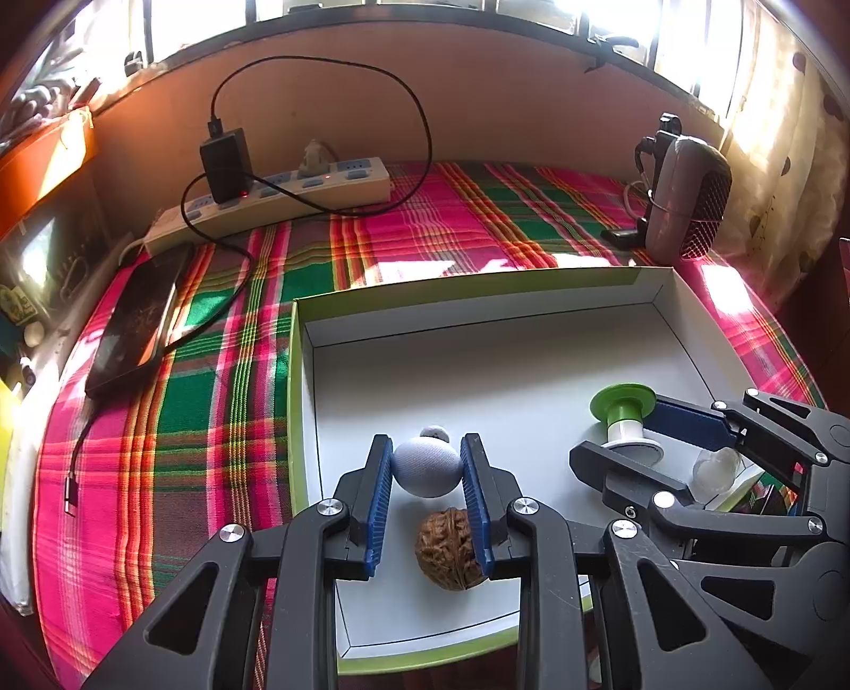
(1) Of the walnut at pixel (449, 547) and the box at pixel (532, 319), which has the smaller depth?
Solution: walnut
(2) Tell me the width of the grey ball at pixel (426, 467) in the real world. [inches]
Solution: 0.9
(3) I want to know how far the walnut at pixel (449, 547) is from the grey ball at pixel (426, 467). [inches]
Solution: 1.1
